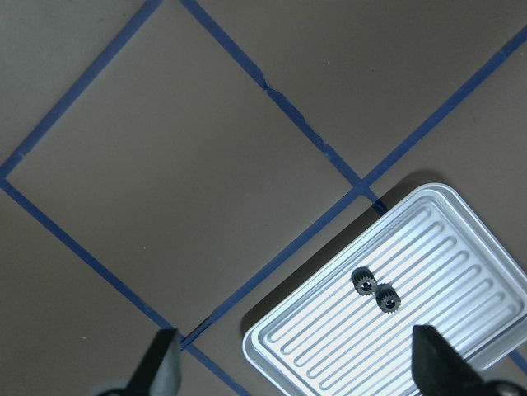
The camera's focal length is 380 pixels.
[request] The small black gear at (365, 282) is how far from the camera, in meters? Roughly is fine.
[reply] 0.37 m
[request] I'd like to know the width of the small black gear at (365, 282). Report lengths in meters. Roughly is fine.
[reply] 0.02 m
[request] i need the depth for the tray
Report lengths in meters. Roughly is fine.
[reply] 0.39 m
